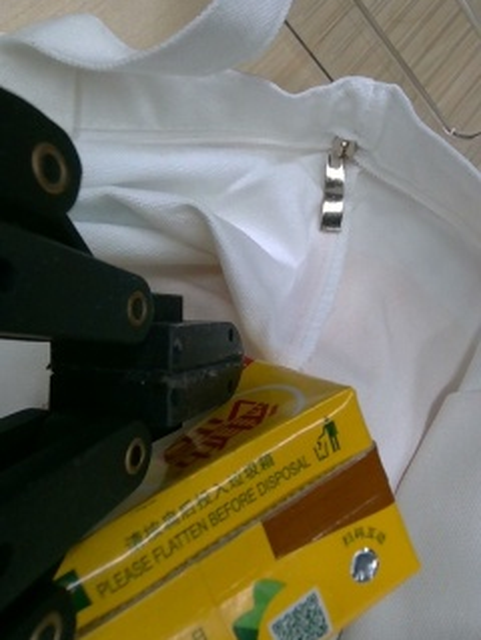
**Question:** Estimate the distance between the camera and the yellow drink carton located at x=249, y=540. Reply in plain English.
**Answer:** 3.5 in from the camera.

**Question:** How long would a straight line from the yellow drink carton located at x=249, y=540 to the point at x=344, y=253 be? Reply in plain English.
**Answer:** Close to 4.4 in.

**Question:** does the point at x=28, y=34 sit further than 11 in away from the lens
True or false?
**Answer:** false

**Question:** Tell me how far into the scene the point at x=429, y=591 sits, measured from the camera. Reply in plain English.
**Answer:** It's roughly 5.6 in from the lens.

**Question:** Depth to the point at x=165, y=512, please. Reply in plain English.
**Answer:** The depth is 3.3 in.

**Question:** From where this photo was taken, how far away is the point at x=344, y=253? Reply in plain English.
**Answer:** 6.6 in, roughly.

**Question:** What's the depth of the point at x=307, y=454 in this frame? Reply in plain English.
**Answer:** 3.7 in or so.

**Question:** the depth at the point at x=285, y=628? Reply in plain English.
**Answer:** Maybe 3.6 in.

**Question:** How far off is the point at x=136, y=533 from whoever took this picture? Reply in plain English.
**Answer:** Somewhere near 3.3 in.

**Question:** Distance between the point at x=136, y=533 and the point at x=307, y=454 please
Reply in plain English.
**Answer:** 1.5 in or so.

